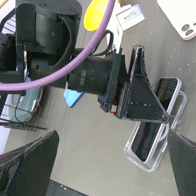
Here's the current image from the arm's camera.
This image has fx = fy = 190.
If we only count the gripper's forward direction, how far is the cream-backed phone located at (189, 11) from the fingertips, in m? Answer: ~0.31 meters
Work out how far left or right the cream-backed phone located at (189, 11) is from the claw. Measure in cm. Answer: 15 centimeters to the right
